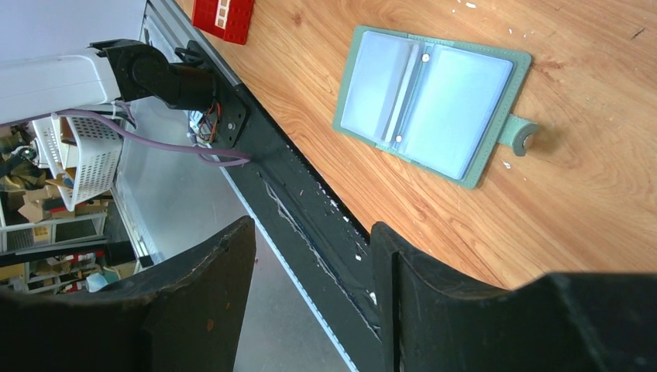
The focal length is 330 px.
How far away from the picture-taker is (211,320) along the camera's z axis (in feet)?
0.301

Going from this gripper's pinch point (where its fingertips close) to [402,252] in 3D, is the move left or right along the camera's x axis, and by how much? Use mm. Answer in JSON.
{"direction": "right", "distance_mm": 29}

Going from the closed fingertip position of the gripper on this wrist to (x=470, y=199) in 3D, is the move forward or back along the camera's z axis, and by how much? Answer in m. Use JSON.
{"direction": "forward", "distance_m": 0.119}

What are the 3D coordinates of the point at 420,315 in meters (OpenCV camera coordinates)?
(0.019, 0.026, 0.065)

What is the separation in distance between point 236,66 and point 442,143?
12.89 inches

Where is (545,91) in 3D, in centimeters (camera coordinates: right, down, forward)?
(15.2, -6.3, 22.6)

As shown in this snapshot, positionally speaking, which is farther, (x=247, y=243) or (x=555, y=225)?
(x=555, y=225)

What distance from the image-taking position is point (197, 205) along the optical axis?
58.3 centimetres

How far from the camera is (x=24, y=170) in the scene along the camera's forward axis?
1140mm

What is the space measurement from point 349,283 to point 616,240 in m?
0.234

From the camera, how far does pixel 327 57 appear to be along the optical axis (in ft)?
1.168

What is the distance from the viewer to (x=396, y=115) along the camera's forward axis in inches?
11.72

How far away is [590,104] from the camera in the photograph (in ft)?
0.692

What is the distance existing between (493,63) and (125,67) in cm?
38.9

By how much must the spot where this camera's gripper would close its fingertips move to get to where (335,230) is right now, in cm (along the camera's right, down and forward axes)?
(1.7, 3.4, 22.3)

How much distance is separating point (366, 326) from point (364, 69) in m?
0.262

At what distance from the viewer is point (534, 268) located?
0.793ft

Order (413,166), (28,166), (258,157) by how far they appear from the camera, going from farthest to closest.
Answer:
(28,166), (258,157), (413,166)

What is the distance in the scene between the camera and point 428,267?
0.287 ft

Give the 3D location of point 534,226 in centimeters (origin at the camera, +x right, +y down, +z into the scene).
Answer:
(15.2, 3.1, 23.9)

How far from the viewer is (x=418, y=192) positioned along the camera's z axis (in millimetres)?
299

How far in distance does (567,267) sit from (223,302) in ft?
0.775

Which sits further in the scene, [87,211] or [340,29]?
[87,211]

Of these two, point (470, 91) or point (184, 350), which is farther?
point (470, 91)

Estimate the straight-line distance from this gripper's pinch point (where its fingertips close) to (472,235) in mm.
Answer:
176

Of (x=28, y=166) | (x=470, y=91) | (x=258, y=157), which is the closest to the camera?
(x=470, y=91)

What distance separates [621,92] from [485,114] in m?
0.077
